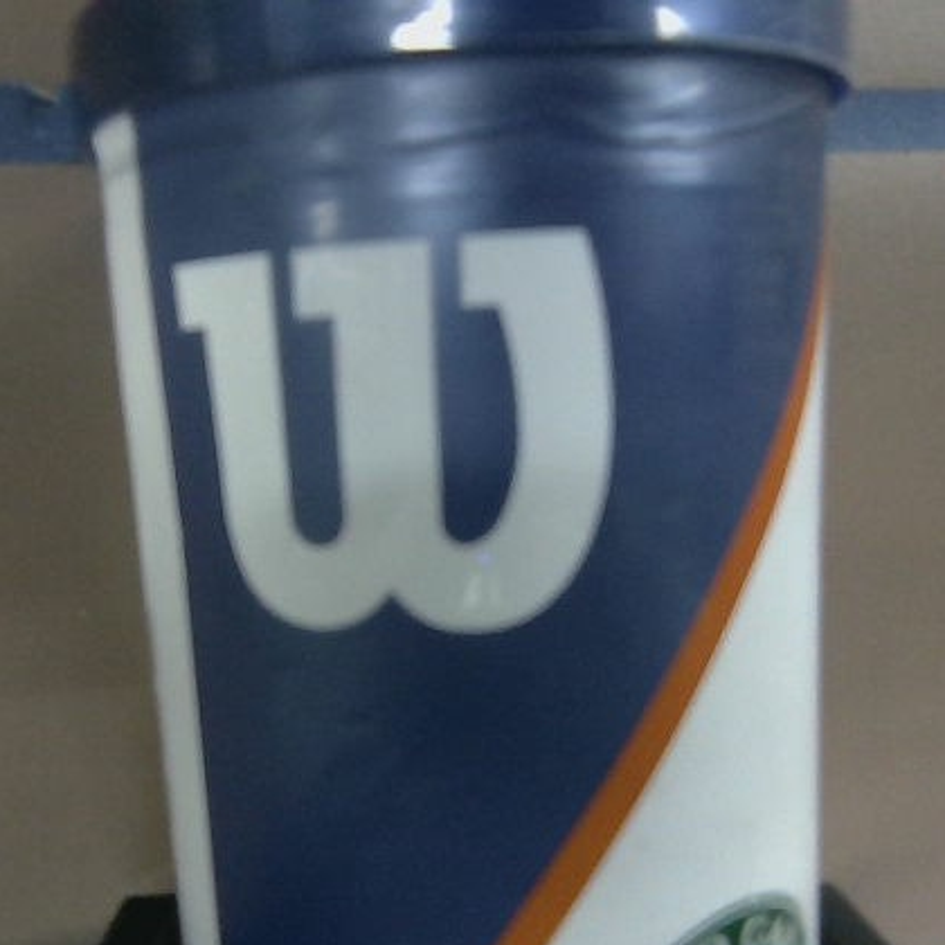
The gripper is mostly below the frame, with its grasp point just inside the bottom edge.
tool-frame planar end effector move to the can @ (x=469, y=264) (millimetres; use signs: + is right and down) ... -5, -90
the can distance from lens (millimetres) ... 98
